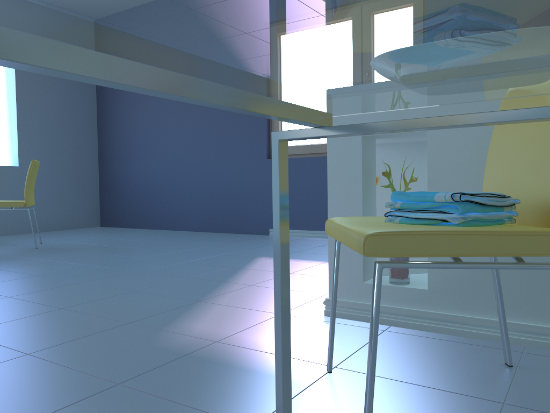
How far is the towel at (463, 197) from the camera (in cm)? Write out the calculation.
Opposite edges: (391, 197), (517, 199)
Physical span ≈ 26.0 cm
Span in the image = sqrt((517 - 391)^2 + (199 - 197)^2) = 126 px
Focal length ≈ 480 px
Depth = focal length * physical span / span in the image = 480 * 26.0 / 126 = 99.0 cm
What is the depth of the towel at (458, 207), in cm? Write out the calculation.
Opposite edges: (385, 207), (515, 207)
Physical span ≈ 26.6 cm
Span in the image = 515 - 385 = 130 px
Depth = focal length * physical span / span in the image = 480 * 26.6 / 130 = 98.2 cm
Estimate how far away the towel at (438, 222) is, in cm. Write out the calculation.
Opposite edges: (384, 221), (515, 222)
Physical span ≈ 27.0 cm
Span in the image = sqrt((515 - 384)^2 + (222 - 221)^2) = 131 px
Depth = focal length * physical span / span in the image = 480 * 27.0 / 131 = 98.9 cm
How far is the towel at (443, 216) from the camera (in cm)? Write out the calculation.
Opposite edges: (384, 215), (517, 216)
Physical span ≈ 27.2 cm
Span in the image = sqrt((517 - 384)^2 + (216 - 215)^2) = 133 px
Depth = focal length * physical span / span in the image = 480 * 27.2 / 133 = 98.2 cm
